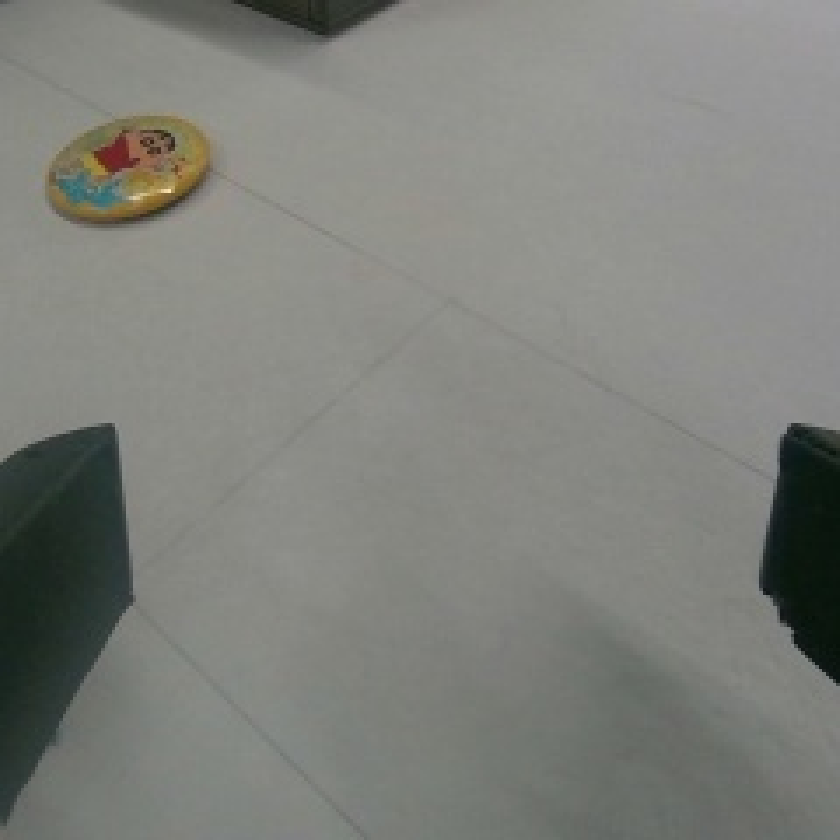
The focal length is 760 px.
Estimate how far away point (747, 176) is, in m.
0.197
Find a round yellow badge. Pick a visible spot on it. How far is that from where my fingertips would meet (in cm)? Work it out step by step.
Where the fingertips would meet: pixel (436, 463), depth ≈ 11.2 cm
Round yellow badge: pixel (134, 166), depth ≈ 19.8 cm
Forward = object depth − fingertip depth = 19.8 − 11.2 = 8.6 cm
Right of the fingertips ≈ -7.2 cm
Down from the fingertips ≈ -7.2 cm
Distance = √(forward² + right² + down²) = √(8.6² + (-7.2)² + (-7.2)²) = 13.3 cm
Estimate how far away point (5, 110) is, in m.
0.231
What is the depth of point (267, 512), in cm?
14.1
